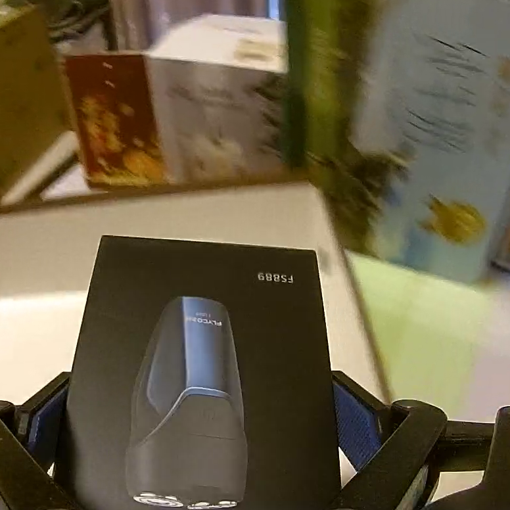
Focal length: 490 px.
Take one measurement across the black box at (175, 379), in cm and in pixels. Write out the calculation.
Physical size ≈ 6.6 cm
Endpoints: (72, 376), (331, 385)
Size in pixels = √((331 - 72)² + (385 - 376)²) = 259 px
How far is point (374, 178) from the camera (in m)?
0.398
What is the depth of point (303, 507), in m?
0.098
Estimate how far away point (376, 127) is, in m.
0.364
